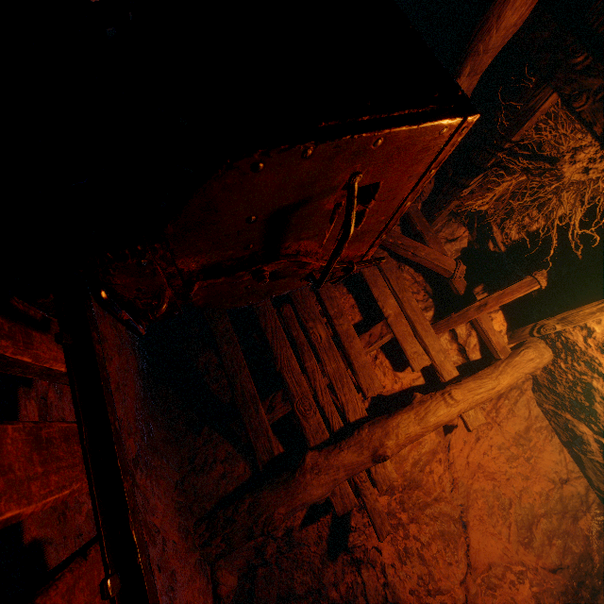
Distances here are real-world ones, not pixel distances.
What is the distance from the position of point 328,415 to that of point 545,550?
3.09 m

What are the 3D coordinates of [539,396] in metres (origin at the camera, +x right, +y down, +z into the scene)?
(3.24, 1.29, 4.12)

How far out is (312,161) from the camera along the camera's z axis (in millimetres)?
789

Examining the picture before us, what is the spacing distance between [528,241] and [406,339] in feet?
5.62

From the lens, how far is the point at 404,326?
3.78 m

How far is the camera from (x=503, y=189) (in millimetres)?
2744

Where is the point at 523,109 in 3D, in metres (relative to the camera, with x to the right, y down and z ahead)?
(2.11, -1.83, 2.88)

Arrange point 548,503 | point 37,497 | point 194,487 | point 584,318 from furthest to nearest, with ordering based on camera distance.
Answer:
point 548,503 → point 584,318 → point 194,487 → point 37,497

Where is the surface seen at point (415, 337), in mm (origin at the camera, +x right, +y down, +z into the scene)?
(1482, 461, 3936)

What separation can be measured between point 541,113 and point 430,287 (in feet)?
7.32

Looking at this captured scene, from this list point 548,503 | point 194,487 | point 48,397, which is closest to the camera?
point 48,397

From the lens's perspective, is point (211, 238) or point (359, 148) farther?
point (211, 238)

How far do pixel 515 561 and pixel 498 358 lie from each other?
2279mm

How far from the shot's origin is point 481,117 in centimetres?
351

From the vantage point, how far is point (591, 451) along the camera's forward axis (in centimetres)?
372

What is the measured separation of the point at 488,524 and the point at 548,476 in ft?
3.59

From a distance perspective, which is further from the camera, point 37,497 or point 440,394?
point 440,394

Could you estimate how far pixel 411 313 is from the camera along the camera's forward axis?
152 inches

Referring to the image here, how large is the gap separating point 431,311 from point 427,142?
138 inches

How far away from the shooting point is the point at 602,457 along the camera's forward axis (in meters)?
3.62

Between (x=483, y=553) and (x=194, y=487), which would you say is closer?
(x=194, y=487)

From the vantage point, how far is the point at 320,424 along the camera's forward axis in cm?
319

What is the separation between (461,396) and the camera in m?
3.28
